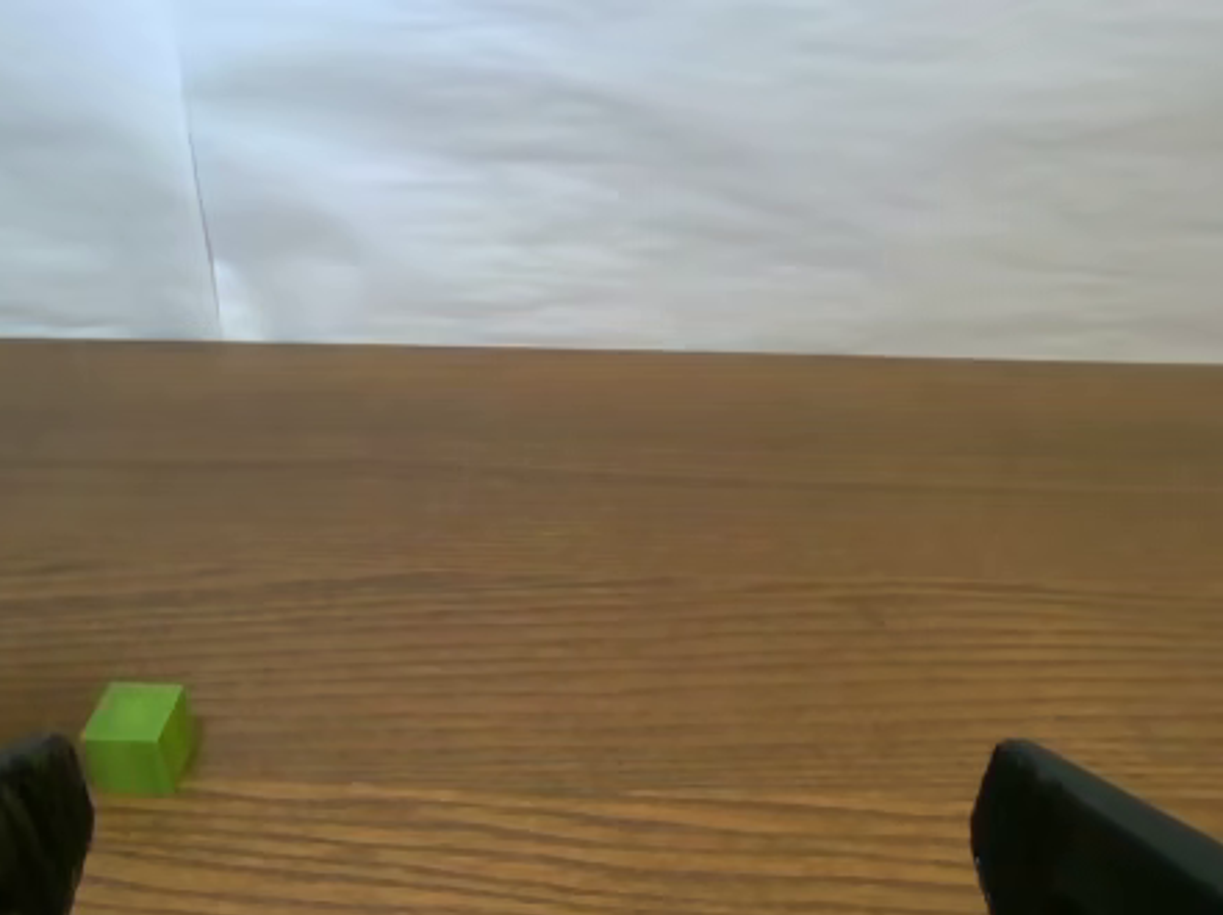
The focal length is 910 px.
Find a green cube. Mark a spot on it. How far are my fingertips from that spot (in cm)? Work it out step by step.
Where the fingertips would meet: at (528, 787), depth ~ 9.9 cm
Green cube: at (137, 741), depth ~ 30.2 cm
Ahead = object depth - fingertip depth = 30.2 - 9.9 = 20.3 cm
Right of the fingertips ~ -13.0 cm
Down from the fingertips ~ 4.7 cm
Distance = sqrt(ahead**2 + right**2 + down**2) = sqrt(20.3**2 + (-13.0)**2 + 4.7**2) = 24.6 cm
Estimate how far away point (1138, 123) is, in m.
0.55
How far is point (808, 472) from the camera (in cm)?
50.7
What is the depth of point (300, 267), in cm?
61.9
